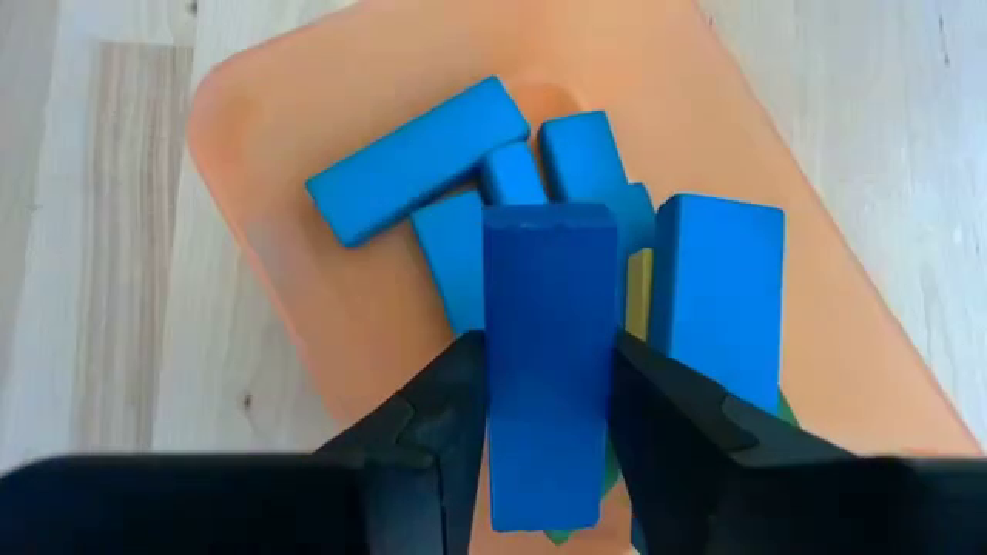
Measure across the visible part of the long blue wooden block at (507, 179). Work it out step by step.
Actual span ~ 1.8 cm
Edge pixels: (484, 187), (537, 170)
Span in the image = sqrt((537 - 484)**2 + (187 - 170)**2) = 56 px
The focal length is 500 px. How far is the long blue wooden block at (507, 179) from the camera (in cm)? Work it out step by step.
Distance from the camera = focal length * actual span / span in the image = 500 * 1.8 / 56 = 16.1 cm
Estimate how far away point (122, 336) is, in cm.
16.4
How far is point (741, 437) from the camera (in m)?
0.062
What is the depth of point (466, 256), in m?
0.161
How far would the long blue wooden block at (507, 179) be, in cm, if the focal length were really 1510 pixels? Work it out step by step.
Distance from the camera = focal length * actual span / span in the image = 1510 * 1.8 / 56 = 48.5 cm
